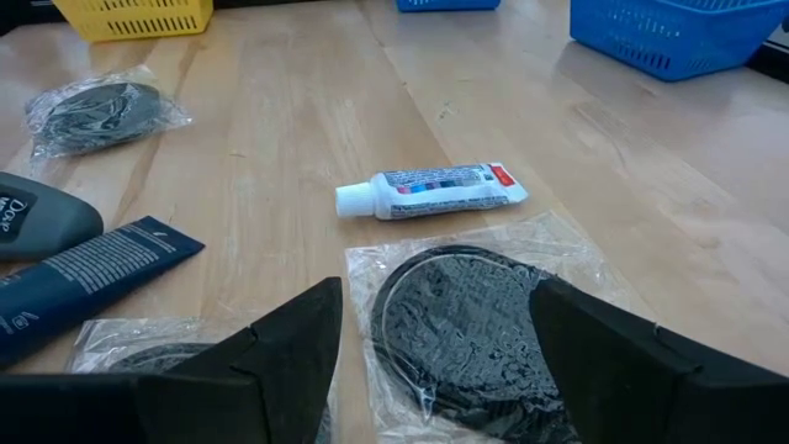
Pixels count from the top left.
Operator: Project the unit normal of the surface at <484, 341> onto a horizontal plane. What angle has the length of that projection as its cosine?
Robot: 83 degrees
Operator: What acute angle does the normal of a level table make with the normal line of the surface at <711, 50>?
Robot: 80 degrees
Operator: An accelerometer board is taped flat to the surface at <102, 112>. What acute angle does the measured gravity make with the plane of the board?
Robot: 83 degrees
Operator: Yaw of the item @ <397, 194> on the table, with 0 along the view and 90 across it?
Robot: 74 degrees
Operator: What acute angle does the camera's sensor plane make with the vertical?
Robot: 42 degrees
